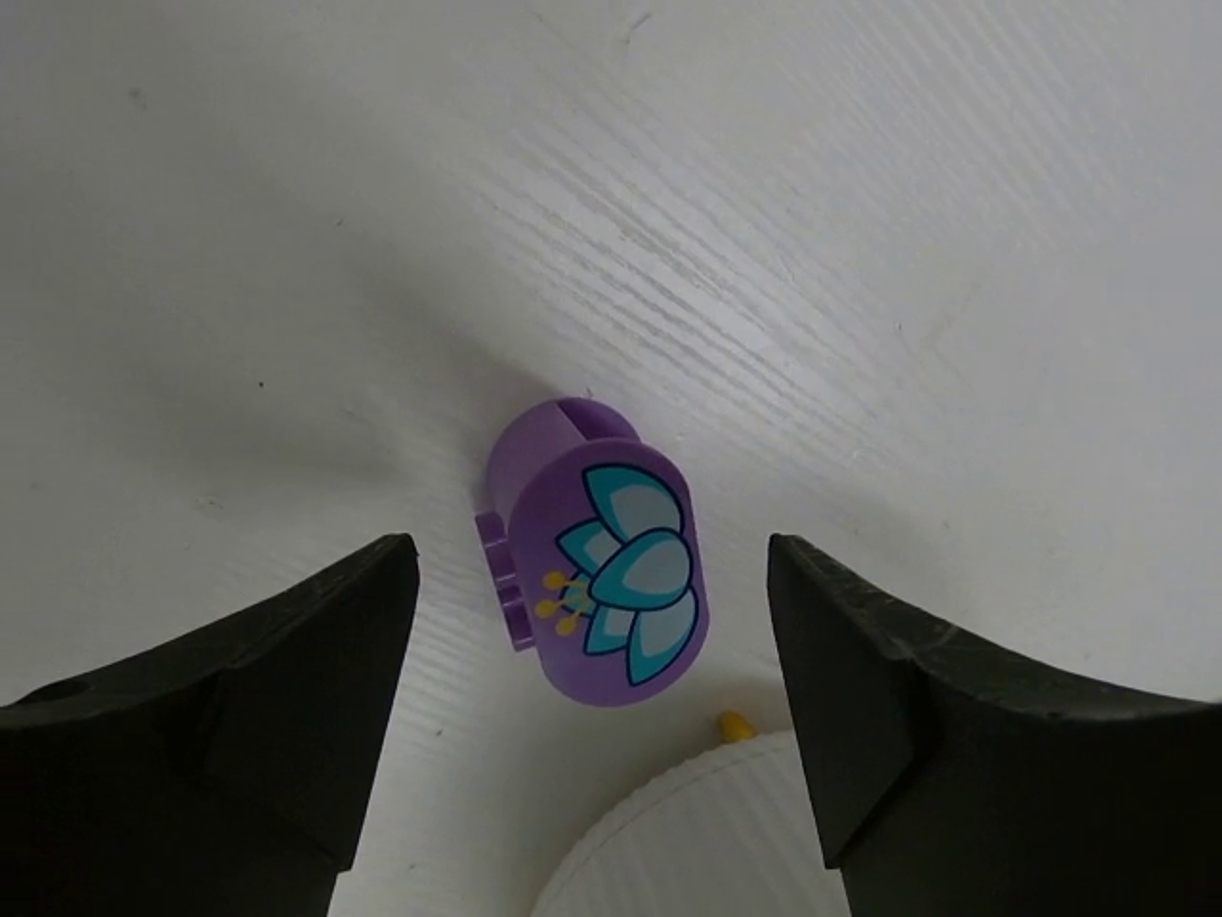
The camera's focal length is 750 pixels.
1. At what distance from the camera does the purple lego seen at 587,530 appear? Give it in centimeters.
Roughly 14.7 cm.
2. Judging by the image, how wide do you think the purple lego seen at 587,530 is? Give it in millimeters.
Around 44 mm across.
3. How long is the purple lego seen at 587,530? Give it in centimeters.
Estimated 6.9 cm.
